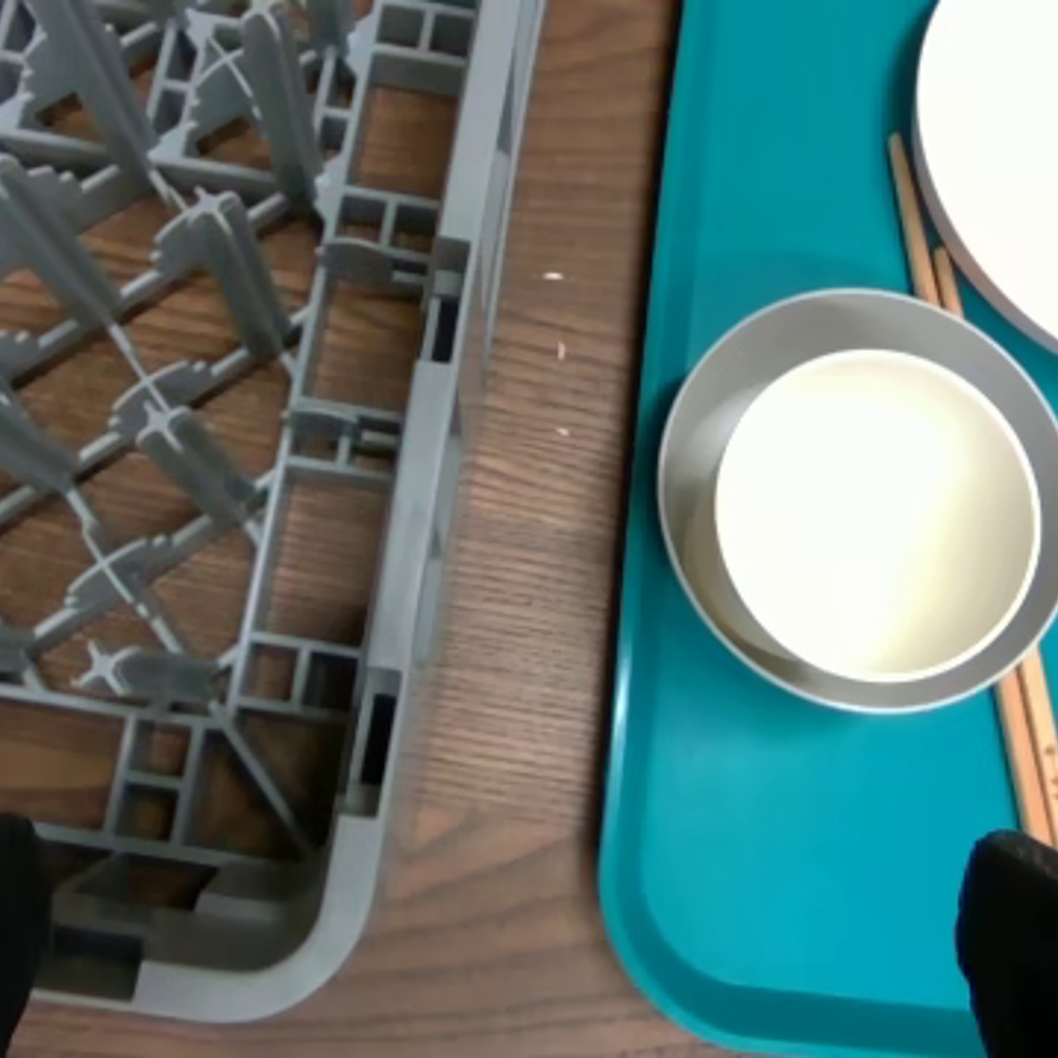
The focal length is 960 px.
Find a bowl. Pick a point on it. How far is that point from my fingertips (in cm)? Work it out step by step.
Where the fingertips would meet: at (499, 869), depth ~ 9.5 cm
Bowl: at (853, 386), depth ~ 22.3 cm
Ahead = object depth - fingertip depth = 22.3 - 9.5 = 12.8 cm
Right of the fingertips ~ 8.1 cm
Down from the fingertips ~ -6.8 cm
Distance = sqrt(ahead**2 + right**2 + down**2) = sqrt(12.8**2 + 8.1**2 + (-6.8)**2) = 16.6 cm
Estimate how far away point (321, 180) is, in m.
0.299
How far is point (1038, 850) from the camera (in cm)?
8.6
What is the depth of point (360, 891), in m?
0.183
